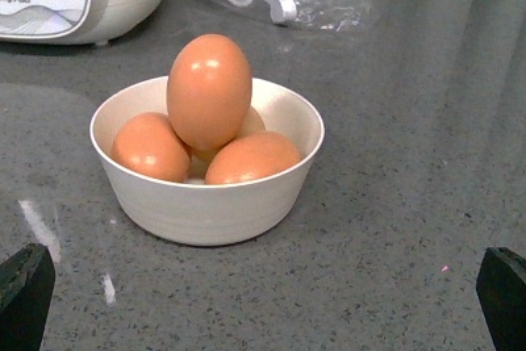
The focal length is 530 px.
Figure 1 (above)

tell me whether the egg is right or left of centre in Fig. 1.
Left.
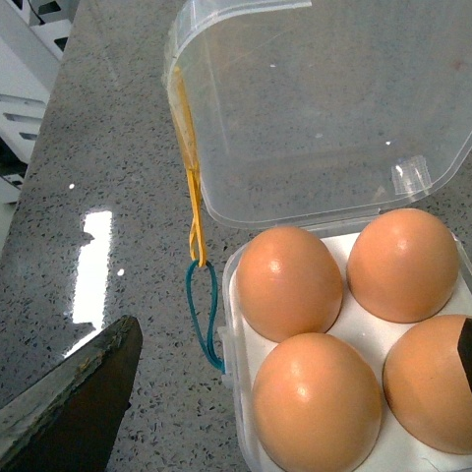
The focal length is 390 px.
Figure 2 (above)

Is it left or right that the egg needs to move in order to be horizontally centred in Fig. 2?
Left.
